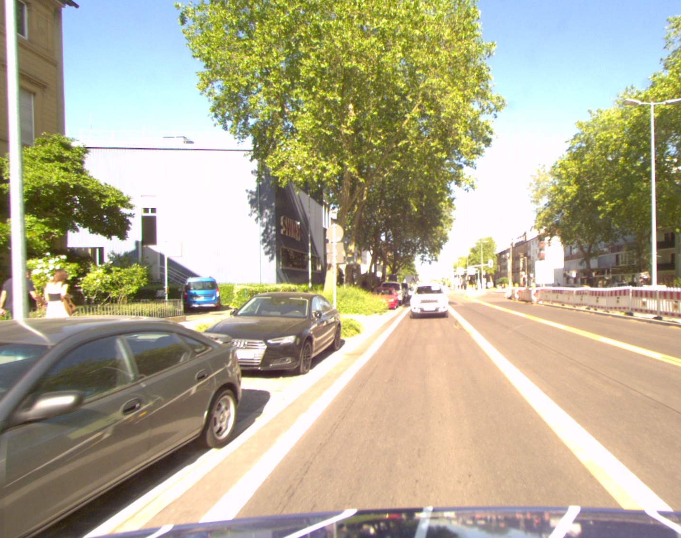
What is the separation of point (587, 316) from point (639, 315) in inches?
126

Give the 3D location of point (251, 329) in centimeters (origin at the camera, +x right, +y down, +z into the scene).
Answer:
(-147, 109, 816)

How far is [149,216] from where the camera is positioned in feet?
124

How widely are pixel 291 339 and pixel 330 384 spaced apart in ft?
3.49

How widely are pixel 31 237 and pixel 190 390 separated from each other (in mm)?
11018

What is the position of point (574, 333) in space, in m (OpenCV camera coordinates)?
(7.35, 1.98, 12.32)

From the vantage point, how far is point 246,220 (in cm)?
3684

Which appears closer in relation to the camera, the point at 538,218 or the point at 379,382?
the point at 379,382

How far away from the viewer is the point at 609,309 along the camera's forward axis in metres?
16.9

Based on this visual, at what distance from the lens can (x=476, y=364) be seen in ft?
28.3

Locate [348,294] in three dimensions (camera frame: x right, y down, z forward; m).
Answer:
(0.68, 1.37, 23.52)

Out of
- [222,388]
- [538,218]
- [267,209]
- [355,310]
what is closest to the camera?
[222,388]

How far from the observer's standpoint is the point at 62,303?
9842 millimetres

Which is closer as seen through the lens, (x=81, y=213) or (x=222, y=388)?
(x=222, y=388)

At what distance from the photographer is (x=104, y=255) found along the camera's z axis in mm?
37807

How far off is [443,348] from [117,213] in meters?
11.6

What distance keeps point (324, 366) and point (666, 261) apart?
58504 mm

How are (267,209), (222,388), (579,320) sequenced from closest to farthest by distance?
(222,388), (579,320), (267,209)

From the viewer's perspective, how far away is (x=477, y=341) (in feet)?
38.9

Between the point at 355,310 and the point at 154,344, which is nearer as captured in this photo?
the point at 154,344

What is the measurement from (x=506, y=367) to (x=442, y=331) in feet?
22.0

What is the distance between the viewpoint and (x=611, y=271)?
177 feet

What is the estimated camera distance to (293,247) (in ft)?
133
